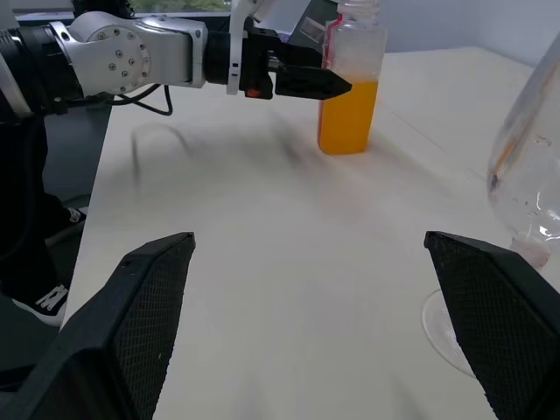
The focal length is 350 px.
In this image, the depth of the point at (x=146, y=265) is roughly 74 mm.
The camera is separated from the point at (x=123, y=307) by 62 mm.
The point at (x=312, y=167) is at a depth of 371 mm.
